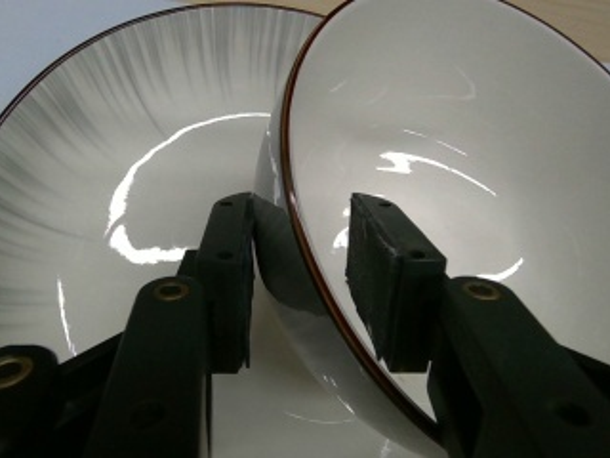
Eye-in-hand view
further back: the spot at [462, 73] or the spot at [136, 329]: The spot at [462, 73].
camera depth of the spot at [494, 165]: 13.8 cm.
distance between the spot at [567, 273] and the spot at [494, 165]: 3.9 cm.
